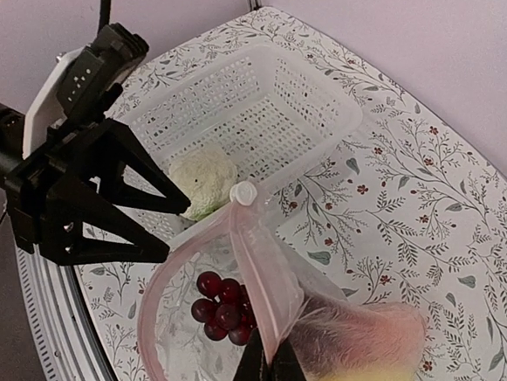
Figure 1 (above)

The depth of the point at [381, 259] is 38.0cm.
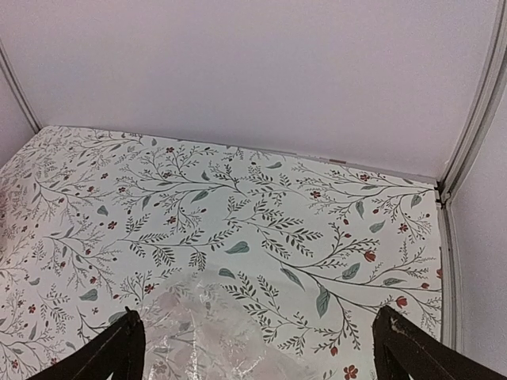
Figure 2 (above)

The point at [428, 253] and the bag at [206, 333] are 30.3cm apart.
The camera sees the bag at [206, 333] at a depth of 27.4cm.
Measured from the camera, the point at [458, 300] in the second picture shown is 26.5cm away.
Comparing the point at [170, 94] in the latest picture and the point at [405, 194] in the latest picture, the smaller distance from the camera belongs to the point at [405, 194] in the latest picture.
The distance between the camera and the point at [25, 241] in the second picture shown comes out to 38.5cm.
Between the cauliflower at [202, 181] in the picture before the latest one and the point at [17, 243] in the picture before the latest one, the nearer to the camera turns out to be the point at [17, 243] in the picture before the latest one.
